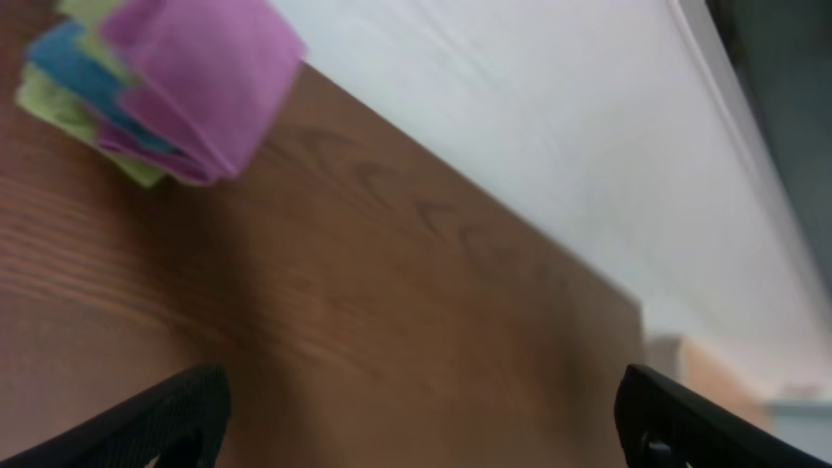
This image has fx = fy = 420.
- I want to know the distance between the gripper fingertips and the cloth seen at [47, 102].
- 0.399 m.
